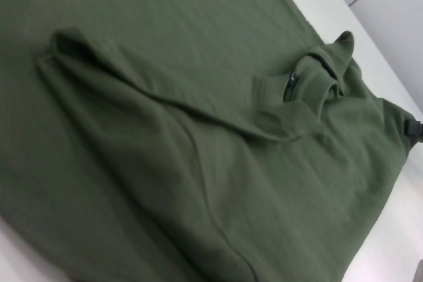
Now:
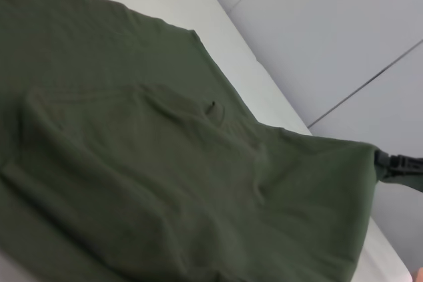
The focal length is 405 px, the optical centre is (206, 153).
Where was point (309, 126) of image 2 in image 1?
[350, 5]
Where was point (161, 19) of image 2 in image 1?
out of view
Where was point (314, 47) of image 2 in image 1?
out of view
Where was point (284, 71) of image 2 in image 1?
out of view
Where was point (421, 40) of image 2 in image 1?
out of view
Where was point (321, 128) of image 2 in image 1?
[365, 6]
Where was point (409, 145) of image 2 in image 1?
out of view
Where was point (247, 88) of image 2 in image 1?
out of view
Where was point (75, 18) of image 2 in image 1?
out of view
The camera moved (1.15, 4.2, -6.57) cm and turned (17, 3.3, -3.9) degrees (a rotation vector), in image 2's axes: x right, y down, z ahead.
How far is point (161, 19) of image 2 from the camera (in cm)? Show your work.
In image 1: out of view, so can't triangulate
Depth ≈ 62.7 cm
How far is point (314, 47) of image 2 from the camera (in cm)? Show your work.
In image 1: out of view, so can't triangulate
Depth ≈ 100.6 cm
